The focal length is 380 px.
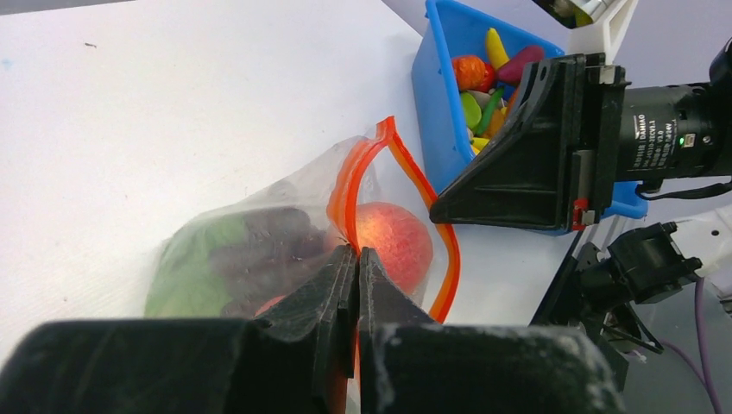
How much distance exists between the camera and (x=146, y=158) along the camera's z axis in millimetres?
408

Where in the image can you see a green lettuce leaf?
(194, 260)

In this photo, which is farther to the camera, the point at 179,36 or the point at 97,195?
the point at 179,36

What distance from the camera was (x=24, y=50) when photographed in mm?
421

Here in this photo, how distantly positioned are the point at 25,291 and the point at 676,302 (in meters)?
0.871

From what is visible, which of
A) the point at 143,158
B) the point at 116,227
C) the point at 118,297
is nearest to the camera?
the point at 118,297

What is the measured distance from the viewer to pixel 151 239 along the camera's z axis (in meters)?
0.363

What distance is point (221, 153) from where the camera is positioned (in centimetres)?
44.7

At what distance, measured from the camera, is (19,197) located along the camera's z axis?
33.9 cm

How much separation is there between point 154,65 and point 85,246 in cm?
26.4

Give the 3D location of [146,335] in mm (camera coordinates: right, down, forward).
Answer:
(-20, 11, 33)

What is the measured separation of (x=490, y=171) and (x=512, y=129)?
28 mm

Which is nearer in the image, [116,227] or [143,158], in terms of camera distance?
[116,227]

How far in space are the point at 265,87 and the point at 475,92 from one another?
1.218ft

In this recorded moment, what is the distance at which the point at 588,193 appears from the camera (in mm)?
217

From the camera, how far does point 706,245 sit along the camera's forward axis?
0.419 metres

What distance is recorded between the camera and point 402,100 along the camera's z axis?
25.33 inches

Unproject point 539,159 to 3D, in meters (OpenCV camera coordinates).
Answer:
(0.102, -0.032, 0.226)
